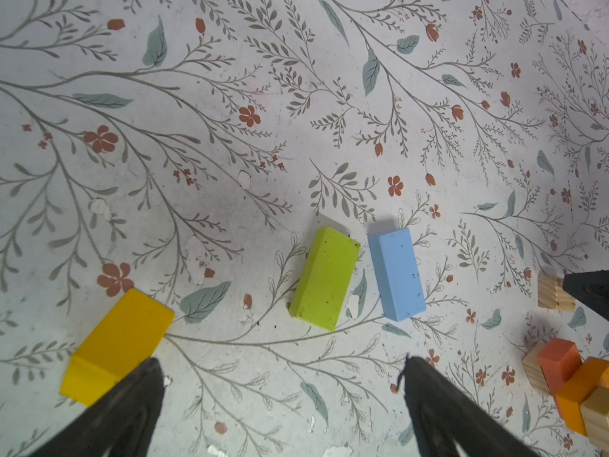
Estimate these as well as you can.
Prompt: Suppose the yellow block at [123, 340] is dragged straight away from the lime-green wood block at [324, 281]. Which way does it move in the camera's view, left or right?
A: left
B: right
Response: A

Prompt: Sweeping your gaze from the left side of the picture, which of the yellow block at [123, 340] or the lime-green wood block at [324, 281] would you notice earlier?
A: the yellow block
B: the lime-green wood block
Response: A

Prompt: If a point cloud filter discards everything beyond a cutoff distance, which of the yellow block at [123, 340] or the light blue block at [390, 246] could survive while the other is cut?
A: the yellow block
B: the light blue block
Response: A

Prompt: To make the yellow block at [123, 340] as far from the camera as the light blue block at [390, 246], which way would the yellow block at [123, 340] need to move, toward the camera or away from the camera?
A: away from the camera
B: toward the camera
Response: A

